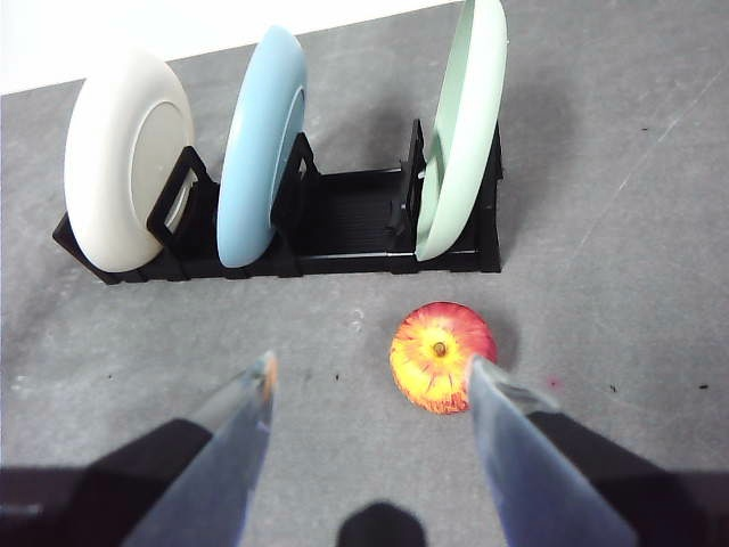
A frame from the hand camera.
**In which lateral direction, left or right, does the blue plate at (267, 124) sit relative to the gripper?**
Left.

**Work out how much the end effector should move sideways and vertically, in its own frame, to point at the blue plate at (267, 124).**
Left 7.0 centimeters; up 4.0 centimeters.

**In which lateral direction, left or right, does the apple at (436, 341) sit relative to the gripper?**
Right.

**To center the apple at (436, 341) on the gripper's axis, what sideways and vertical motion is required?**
Right 4.1 centimeters; down 8.6 centimeters.

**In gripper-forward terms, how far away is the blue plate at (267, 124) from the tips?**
24.1 centimeters.

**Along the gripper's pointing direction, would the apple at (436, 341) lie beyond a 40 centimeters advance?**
Nope.

